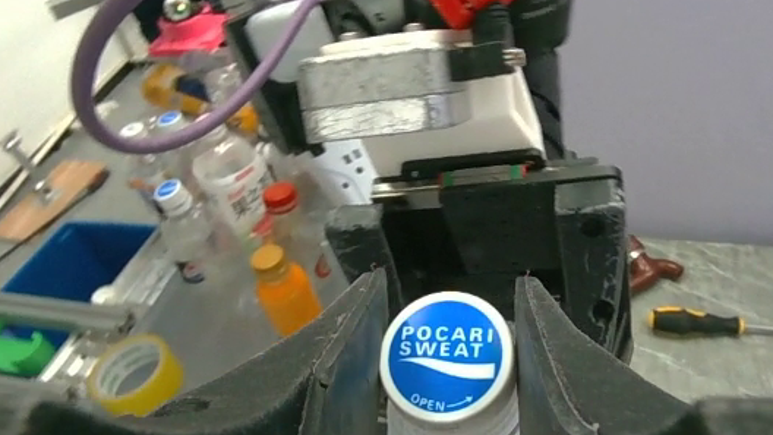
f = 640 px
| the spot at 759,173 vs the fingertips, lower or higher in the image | higher |
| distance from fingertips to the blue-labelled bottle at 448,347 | 2.2 centimeters |
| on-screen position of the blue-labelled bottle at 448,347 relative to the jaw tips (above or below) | below |
